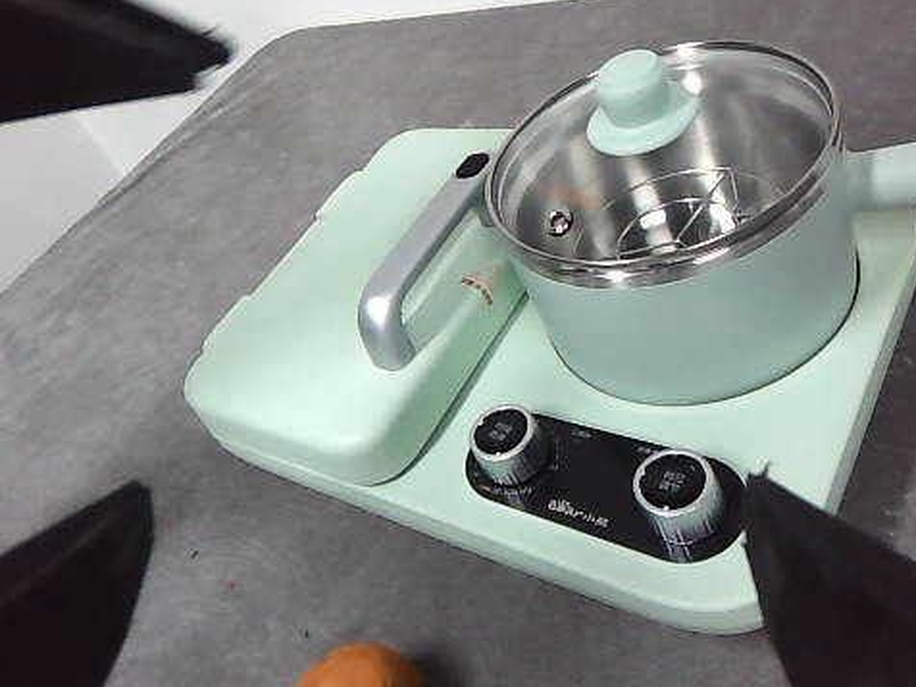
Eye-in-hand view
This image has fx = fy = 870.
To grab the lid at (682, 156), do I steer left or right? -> right
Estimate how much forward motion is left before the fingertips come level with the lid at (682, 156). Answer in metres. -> about 0.272 metres
